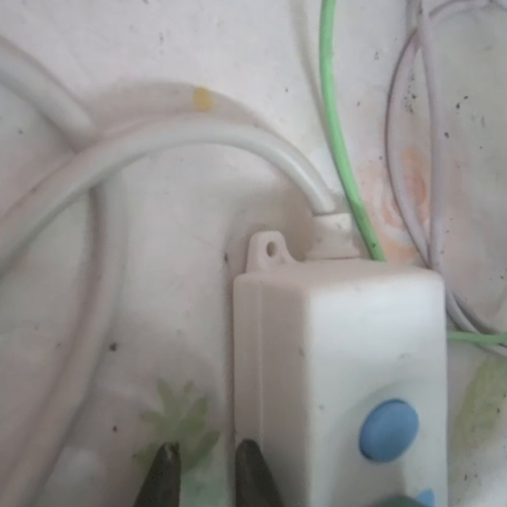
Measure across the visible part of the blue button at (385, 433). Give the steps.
Real size ≈ 1.7 cm
Endpoints: (363, 456), (413, 406)
Size in the image = sqrt((413 - 363)^2 + (456 - 406)^2) = 71 px
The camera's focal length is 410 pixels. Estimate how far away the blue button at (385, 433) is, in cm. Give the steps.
Depth = focal length * real size / size in the image = 410 * 1.7 / 71 = 9.8 cm
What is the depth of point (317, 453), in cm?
8.3
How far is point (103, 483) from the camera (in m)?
0.09
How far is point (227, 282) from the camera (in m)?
0.11
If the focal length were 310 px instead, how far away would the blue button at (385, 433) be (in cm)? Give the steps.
Depth = focal length * real size / size in the image = 310 * 1.7 / 71 = 7.4 cm
